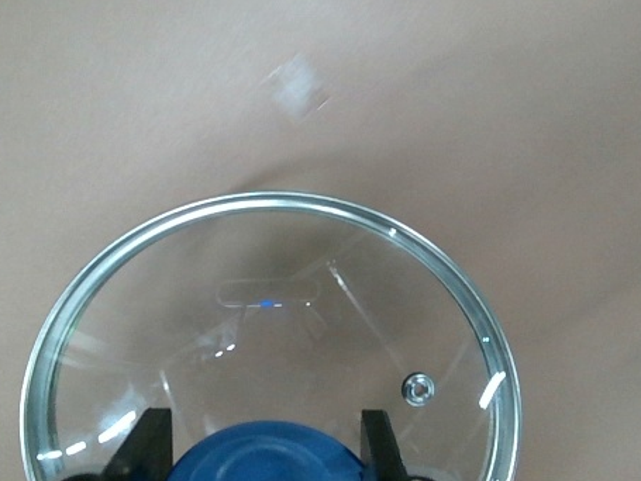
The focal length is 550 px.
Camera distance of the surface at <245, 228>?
Around 29.2 centimeters.
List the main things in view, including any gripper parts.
glass lid, black gripper fingers, blue round part, beige surface
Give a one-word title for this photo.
Cookware
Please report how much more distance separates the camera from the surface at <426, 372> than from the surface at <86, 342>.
About 5.2 centimeters.
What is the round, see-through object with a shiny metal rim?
a glass pot lid
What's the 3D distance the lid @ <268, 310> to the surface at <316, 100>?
11.8 centimeters
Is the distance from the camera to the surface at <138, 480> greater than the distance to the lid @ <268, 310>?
No.
